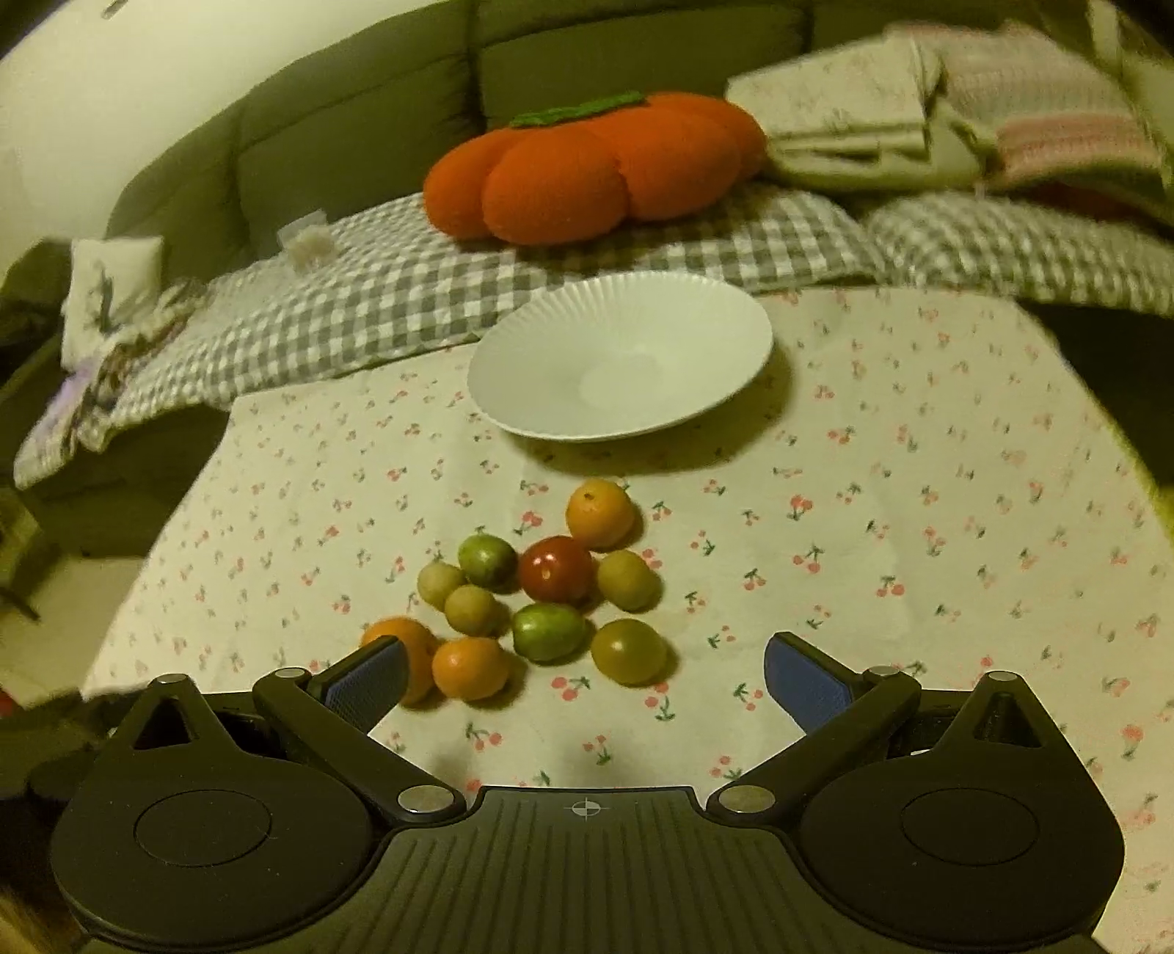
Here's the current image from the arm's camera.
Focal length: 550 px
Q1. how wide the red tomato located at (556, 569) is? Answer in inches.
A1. 1.5 inches

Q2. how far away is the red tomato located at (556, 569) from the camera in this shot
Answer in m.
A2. 0.254 meters

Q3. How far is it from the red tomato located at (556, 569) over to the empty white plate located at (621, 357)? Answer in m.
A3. 0.215 meters

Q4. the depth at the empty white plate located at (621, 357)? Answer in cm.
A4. 40.9 centimeters

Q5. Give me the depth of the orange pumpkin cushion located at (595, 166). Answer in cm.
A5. 39.4 centimeters

